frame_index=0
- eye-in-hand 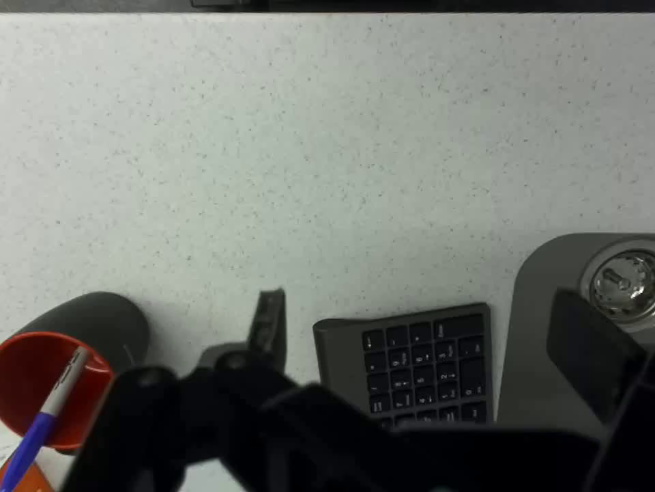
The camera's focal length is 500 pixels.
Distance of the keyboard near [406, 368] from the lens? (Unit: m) Maybe 0.40 m.
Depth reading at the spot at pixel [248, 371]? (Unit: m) It's about 0.11 m away.
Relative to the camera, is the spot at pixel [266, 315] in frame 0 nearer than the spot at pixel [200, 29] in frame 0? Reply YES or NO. YES
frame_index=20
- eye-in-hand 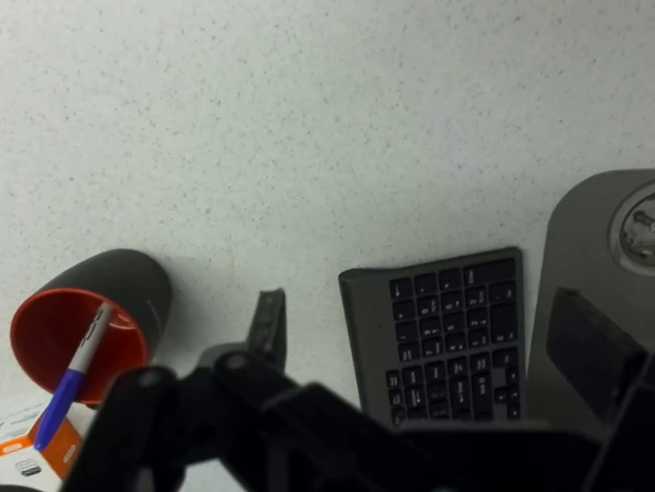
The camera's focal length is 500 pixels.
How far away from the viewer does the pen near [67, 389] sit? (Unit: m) About 0.32 m.
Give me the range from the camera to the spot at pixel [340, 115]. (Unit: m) I'd estimate 0.35 m.
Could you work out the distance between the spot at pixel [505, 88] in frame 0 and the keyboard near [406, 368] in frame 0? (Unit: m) I get 0.22 m.
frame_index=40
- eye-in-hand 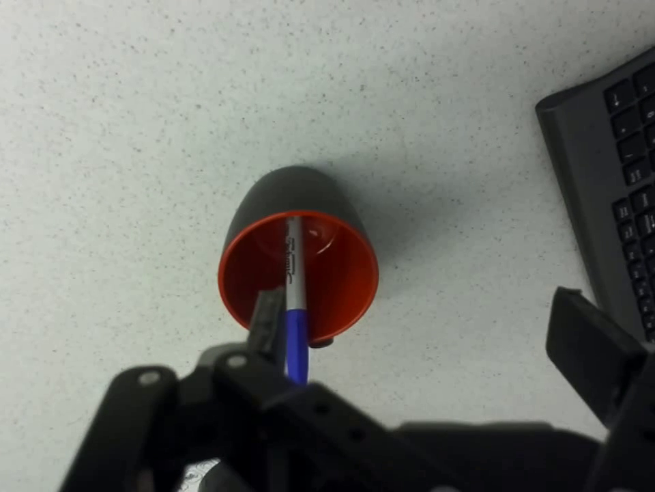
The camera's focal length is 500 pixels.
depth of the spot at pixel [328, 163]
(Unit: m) 0.33 m from the camera.
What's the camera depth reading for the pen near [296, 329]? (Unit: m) The depth is 0.28 m.
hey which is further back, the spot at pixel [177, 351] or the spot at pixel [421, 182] The spot at pixel [177, 351] lies farther out.
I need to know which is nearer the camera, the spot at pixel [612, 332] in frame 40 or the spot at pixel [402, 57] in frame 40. Should be the spot at pixel [612, 332] in frame 40.
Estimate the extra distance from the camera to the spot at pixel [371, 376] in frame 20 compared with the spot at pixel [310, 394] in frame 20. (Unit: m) My estimate is 0.31 m.
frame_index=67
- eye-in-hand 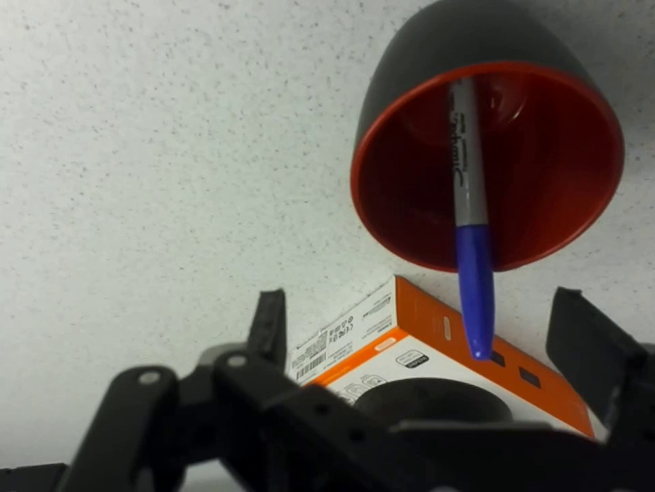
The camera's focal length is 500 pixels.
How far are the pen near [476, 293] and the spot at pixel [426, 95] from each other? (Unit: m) That's roughly 0.10 m.
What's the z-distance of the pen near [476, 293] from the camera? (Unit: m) About 0.19 m from the camera.
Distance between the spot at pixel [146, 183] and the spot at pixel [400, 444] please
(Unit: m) Best guess: 0.26 m.
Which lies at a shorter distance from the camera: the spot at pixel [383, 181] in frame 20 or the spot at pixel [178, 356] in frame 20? That would be the spot at pixel [383, 181] in frame 20.
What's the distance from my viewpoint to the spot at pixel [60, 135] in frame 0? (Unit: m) The depth is 0.36 m.
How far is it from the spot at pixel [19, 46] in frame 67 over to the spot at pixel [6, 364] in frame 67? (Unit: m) That's roughly 0.36 m.
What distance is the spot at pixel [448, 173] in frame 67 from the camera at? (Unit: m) It's 0.24 m away.
